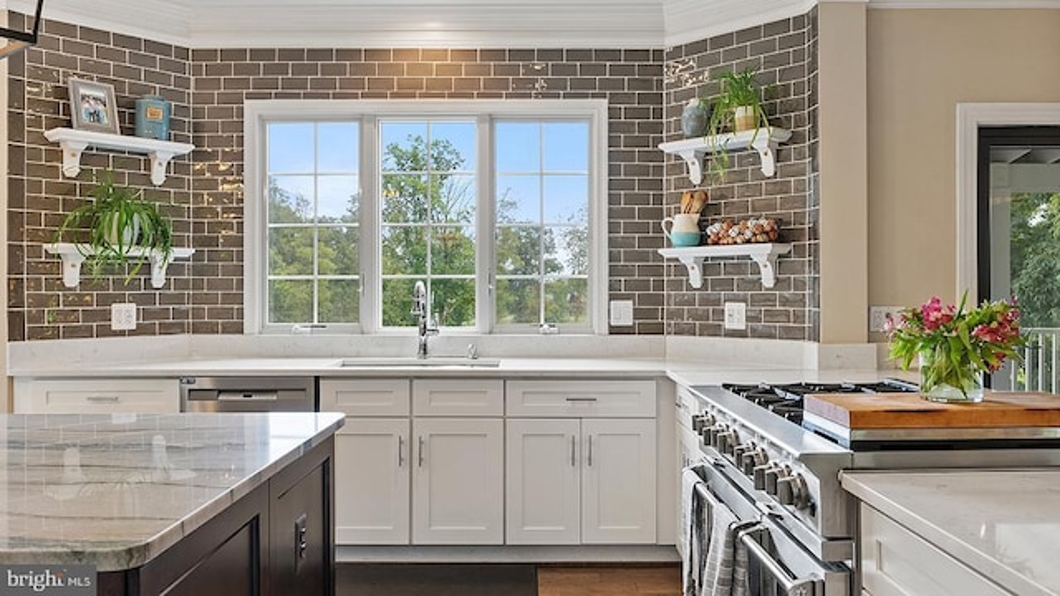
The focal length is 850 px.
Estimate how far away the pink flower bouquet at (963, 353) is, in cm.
193.1
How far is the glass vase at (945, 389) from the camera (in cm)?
194.1
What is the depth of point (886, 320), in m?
3.713
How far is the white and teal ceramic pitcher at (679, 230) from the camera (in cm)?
397.7
